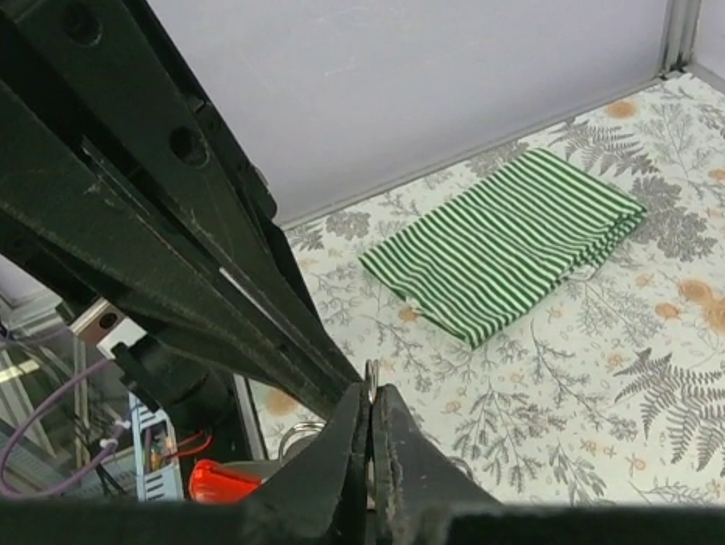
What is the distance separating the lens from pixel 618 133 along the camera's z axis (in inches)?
31.60

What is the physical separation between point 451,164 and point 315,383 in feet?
2.356

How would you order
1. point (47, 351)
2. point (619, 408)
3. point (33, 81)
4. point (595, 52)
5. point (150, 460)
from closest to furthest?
point (33, 81) < point (619, 408) < point (150, 460) < point (47, 351) < point (595, 52)

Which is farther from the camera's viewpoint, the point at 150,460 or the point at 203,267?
the point at 150,460

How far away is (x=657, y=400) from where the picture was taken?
0.536 metres

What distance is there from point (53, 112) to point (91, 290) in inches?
2.60

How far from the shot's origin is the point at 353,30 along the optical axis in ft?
2.449

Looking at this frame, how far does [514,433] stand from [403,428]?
472 mm

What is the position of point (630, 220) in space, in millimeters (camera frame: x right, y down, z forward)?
(298, -58, 673)

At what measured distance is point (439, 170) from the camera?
2.747 ft

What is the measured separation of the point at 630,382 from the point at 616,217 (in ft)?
0.670

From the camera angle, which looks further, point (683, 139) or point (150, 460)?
point (683, 139)

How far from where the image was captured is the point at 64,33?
0.130 m

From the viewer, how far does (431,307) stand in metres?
0.657

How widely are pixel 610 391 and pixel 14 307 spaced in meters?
0.755

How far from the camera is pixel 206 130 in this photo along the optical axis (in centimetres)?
17.6

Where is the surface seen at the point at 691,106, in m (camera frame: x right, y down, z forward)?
(0.436, -0.219, 0.808)

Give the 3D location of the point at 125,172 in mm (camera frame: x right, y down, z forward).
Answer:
(-56, -24, 148)

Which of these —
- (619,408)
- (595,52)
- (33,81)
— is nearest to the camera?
(33,81)

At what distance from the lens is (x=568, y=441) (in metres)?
0.529

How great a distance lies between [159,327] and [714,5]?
2.983 ft

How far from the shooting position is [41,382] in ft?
2.571

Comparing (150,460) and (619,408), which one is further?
(150,460)
